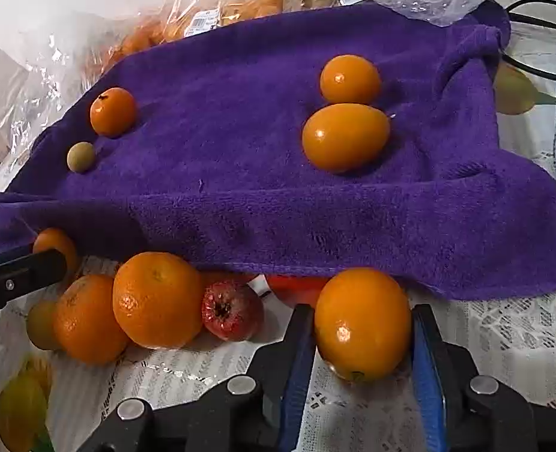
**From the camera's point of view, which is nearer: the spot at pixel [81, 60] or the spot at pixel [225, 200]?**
Closer: the spot at pixel [225, 200]

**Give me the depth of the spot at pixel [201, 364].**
It's roughly 13.9 cm from the lens.

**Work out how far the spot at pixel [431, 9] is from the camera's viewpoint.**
19.8 cm.

